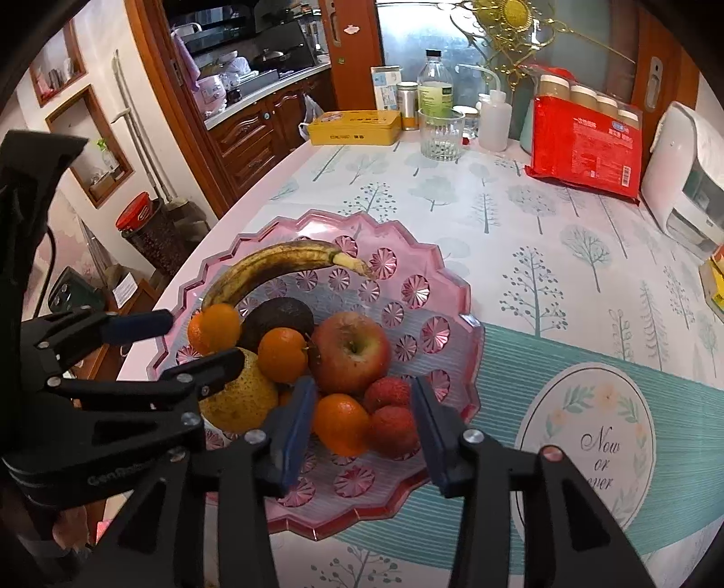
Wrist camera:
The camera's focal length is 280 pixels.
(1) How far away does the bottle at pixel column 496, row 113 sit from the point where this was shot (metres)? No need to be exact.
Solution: Around 0.38 m.
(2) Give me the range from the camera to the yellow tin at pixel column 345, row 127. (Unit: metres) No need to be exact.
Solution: Around 0.47 m.
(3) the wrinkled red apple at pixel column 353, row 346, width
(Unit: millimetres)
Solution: Around 52 mm.
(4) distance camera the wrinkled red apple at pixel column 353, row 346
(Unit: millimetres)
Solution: Around 197 mm.
